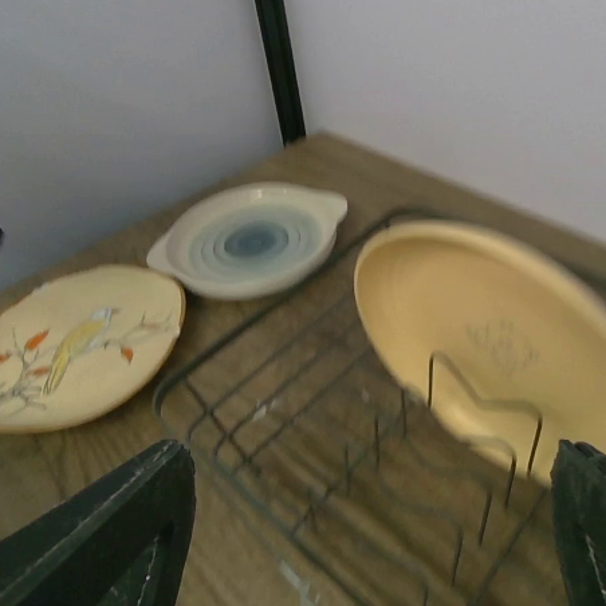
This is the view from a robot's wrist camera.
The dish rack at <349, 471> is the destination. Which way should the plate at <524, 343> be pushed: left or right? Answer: left
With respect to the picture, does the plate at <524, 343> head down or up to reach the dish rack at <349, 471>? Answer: down
